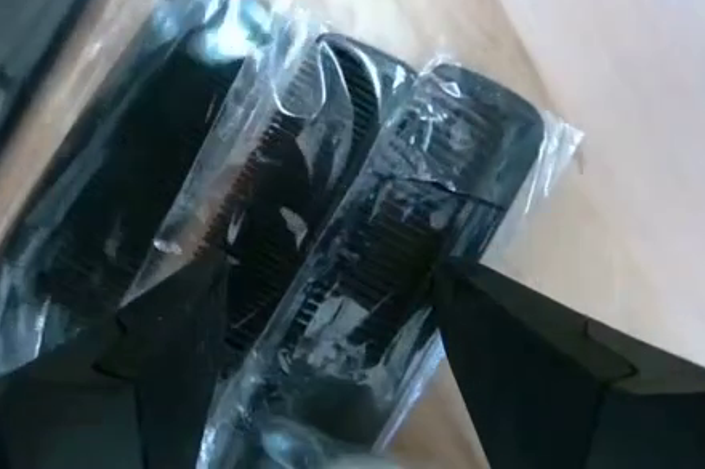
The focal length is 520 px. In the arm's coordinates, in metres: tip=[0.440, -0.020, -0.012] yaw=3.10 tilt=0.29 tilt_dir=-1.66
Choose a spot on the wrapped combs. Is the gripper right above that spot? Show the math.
Wrapped combs: at (412, 239)
Where the gripper would land: (334, 271)
Error right in the picture ≈ 0.015 m
Error up in the picture ≈ 0.008 m
Picture right, in the arm's axes = (cos(yaw), sin(yaw)) = (cos(3.10), sin(3.10)) = (-0.999, 0.042)
Picture up, in the arm's axes = (-sin(yaw), cos(yaw)) = (-0.042, -0.999)
Move = error right × picture right + error up × picture up = 0.015 × (-0.999, 0.042) + 0.008 × (-0.042, -0.999) = (-0.015, -0.007) m
Goal = tip + move = (0.440, -0.020) + (-0.015, -0.007) = (0.425, -0.027) m
Distance to move = √((-0.015)² + (-0.007)²) = 0.017 m
Lined up (within 0.02 m)? 0.017 < 0.02, so yes
